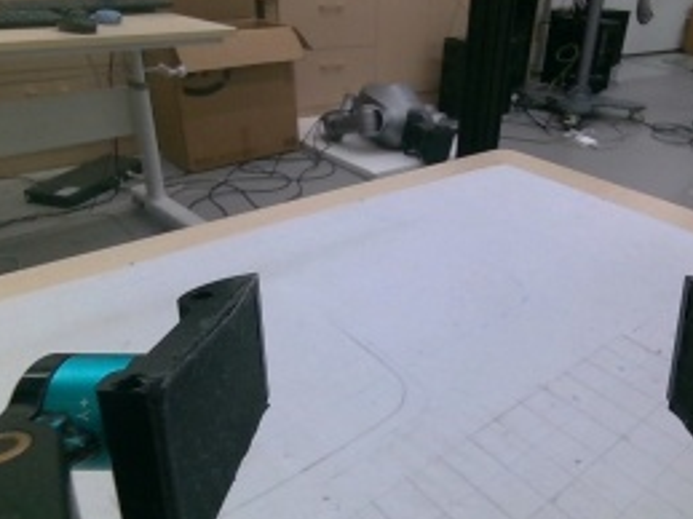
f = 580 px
What's the distance from my viewpoint to the spot at (611, 172)?
1: 55 centimetres 2: 253 centimetres 3: 118 centimetres
=> 2: 253 centimetres
i need the depth for the spot at (199, 38)
1: 152 centimetres 2: 91 centimetres
=> 1: 152 centimetres
the spot at (132, 20) vs the spot at (349, 86), which is further away
1: the spot at (132, 20) 2: the spot at (349, 86)
=> 2: the spot at (349, 86)
Given the spot at (33, 343) and the spot at (440, 49), return the one closer to the camera.
1: the spot at (440, 49) 2: the spot at (33, 343)
=> 2: the spot at (33, 343)
Depth reading at the spot at (76, 268)?
1: 46 centimetres 2: 85 centimetres
=> 1: 46 centimetres
How far do you reckon the spot at (440, 49) is from the spot at (132, 20)?
1: 221 centimetres 2: 104 centimetres
=> 1: 221 centimetres
